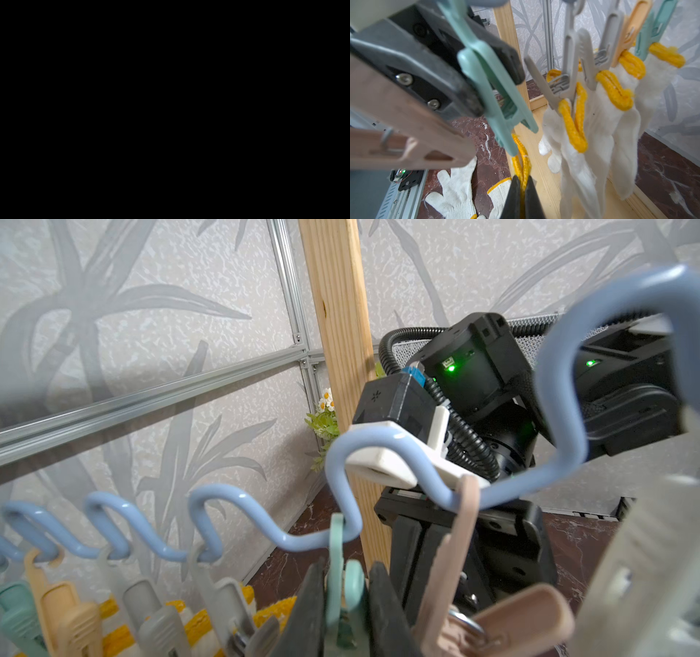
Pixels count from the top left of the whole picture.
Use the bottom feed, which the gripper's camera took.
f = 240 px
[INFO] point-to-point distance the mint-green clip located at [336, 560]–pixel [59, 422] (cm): 38
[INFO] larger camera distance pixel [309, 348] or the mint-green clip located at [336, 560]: pixel [309, 348]
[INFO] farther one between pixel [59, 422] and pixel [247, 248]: pixel [247, 248]
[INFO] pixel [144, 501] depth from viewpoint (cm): 38
